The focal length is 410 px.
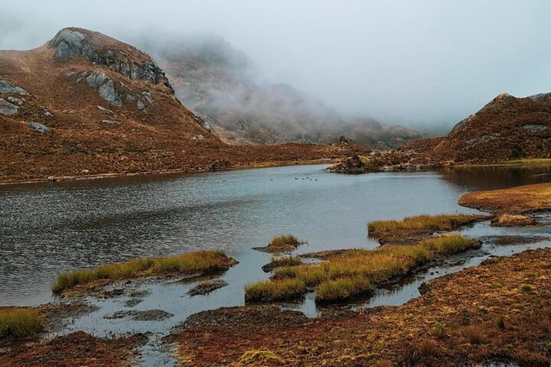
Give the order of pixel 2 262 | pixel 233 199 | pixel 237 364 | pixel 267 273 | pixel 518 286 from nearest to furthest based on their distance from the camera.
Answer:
1. pixel 237 364
2. pixel 518 286
3. pixel 267 273
4. pixel 2 262
5. pixel 233 199

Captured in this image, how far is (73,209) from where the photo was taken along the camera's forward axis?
70.2 meters

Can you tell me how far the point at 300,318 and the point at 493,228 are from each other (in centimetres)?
3038

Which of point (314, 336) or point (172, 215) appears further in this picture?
point (172, 215)

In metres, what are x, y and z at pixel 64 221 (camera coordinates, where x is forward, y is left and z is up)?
(59.94, 30.77, -5.59)

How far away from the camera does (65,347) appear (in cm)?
2006

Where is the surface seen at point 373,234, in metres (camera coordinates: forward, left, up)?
(45.03, -10.74, -5.56)

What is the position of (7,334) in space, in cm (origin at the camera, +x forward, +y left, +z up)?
(2203, 1436, -811)

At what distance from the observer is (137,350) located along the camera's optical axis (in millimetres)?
19594

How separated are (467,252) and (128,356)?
28457 millimetres

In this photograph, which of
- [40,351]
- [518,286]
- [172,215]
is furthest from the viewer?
[172,215]

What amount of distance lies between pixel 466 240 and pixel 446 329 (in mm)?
20427

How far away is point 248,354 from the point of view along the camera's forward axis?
1741 cm

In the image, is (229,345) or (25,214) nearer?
(229,345)

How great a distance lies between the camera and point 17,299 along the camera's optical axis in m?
29.7

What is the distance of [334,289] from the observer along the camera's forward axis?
84.3 ft

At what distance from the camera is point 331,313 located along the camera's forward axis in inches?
915

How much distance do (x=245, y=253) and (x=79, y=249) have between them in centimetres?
1842

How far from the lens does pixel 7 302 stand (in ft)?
95.1

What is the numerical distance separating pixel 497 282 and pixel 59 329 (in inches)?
1007

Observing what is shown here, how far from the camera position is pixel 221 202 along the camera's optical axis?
7469 centimetres

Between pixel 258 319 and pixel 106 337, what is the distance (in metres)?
8.06

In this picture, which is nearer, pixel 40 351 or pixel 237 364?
pixel 237 364
